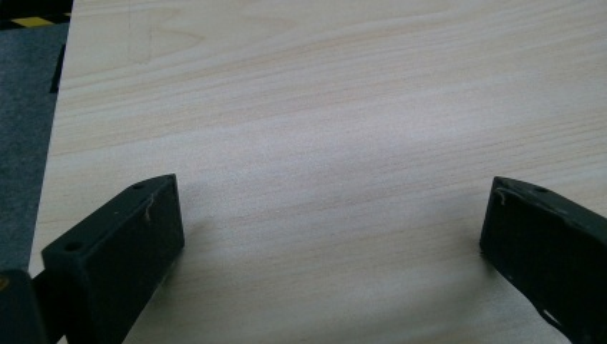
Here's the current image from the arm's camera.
1. Quick sanity check: the spot at (577, 281) more than 4.5 inches out from the camera?
No.
2. What's the range from the camera to the spot at (254, 32)?
5.5 inches.
3. Estimate the distance between the camera and the spot at (328, 291).
3.8 inches.
4. Where along the depth axis is the spot at (76, 268), counting from the camera?
2.1 inches.
5. The spot at (370, 175) — depth?
4.4 inches.
6. depth from camera for the spot at (563, 215)
2.5 inches.
